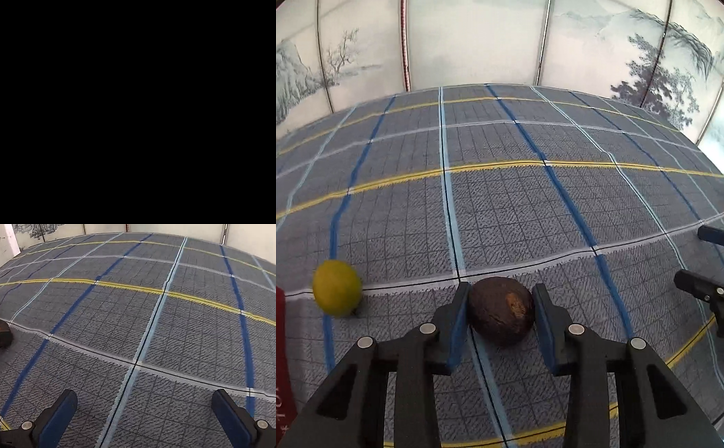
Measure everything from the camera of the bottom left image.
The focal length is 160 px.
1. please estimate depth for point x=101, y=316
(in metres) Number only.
0.174
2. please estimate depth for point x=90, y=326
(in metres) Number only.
0.166
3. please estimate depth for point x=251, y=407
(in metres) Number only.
0.097
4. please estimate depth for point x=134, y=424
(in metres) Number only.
0.100
